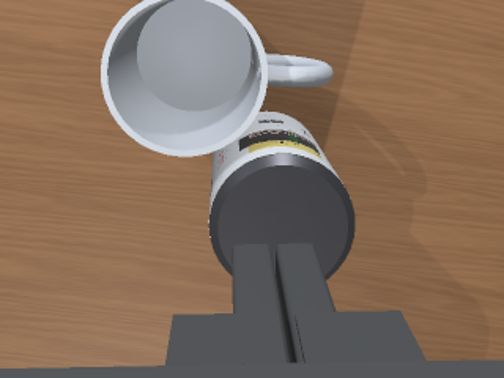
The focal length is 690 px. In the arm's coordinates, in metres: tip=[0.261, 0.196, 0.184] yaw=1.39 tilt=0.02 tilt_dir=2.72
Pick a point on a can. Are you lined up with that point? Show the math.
Can: at (279, 194)
Spot straight below the gripper: (242, 100)
Error right in the image ≈ 0.013 m
Error up in the image ≈ -0.024 m
Image right, in the arm's axes = (cos(yaw), sin(yaw)) = (cos(1.39), sin(1.39)) = (0.180, 0.984)
Image up, in the arm's axes = (-sin(yaw), cos(yaw)) = (-0.984, 0.180)
Move = error right × image right + error up × image up = 0.013 × (0.180, 0.984) + (-0.024) × (-0.984, 0.180) = (0.026, 0.008) m
Target = tip + move = (0.261, 0.196) + (0.026, 0.008) = (0.287, 0.204) m
Length of the move = √(0.026² + 0.008²) = 0.027 m
Lined up (within 0.02 m)? 0.027 ≥ 0.02, so no
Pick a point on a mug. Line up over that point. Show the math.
Mug: at (192, 73)
Spot straight below the gripper: (242, 100)
Error right in the image ≈ -0.030 m
Error up in the image ≈ 0.017 m
Image right, in the arm's axes = (cos(yaw), sin(yaw)) = (cos(1.39), sin(1.39)) = (0.180, 0.984)
Image up, in the arm's axes = (-sin(yaw), cos(yaw)) = (-0.984, 0.180)
Move = error right × image right + error up × image up = -0.030 × (0.180, 0.984) + 0.017 × (-0.984, 0.180) = (-0.022, -0.026) m
Target = tip + move = (0.261, 0.196) + (-0.022, -0.026) = (0.239, 0.170) m
Length of the move = √((-0.022)² + (-0.026)²) = 0.034 m
Lined up already (within 0.02 m)? 0.034 ≥ 0.02, so no
